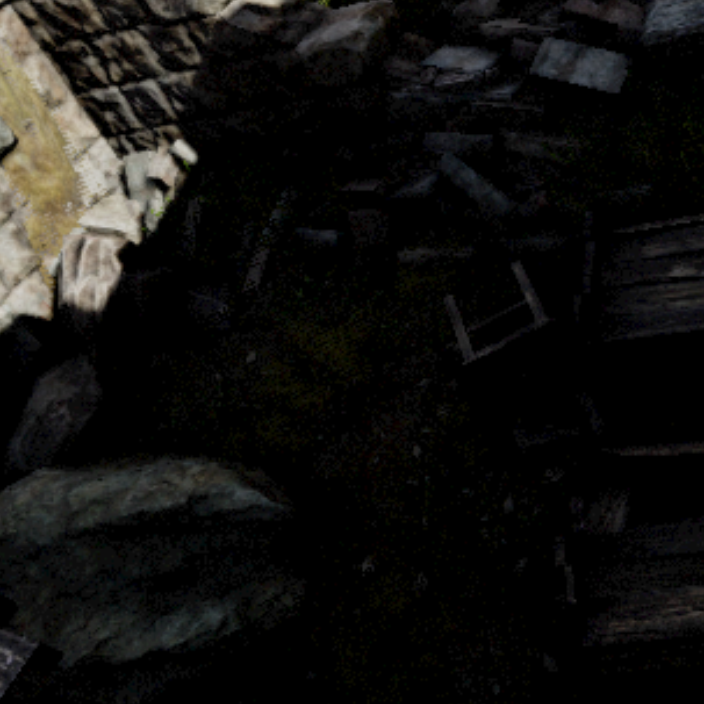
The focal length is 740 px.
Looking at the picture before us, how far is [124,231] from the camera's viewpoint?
7822mm

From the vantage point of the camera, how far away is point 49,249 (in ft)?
24.5

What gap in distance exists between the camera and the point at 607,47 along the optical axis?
5596 millimetres

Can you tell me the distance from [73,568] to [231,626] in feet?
3.84

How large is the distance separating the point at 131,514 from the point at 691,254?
392 cm

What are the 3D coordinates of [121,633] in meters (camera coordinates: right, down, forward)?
(-1.35, 1.69, 4.87)

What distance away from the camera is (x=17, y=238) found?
283 inches

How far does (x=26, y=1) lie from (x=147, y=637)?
5652 millimetres

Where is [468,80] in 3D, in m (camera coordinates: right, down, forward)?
(0.99, -2.27, 5.97)

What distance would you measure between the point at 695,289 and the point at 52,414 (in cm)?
506

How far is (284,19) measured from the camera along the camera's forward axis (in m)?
6.57

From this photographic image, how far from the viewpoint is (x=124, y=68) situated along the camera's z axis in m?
7.22

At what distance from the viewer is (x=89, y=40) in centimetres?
711

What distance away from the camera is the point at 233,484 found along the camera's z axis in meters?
5.01

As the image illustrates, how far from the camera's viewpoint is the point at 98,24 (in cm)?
694

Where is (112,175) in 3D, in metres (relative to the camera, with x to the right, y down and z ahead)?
(-2.43, -1.87, 8.09)
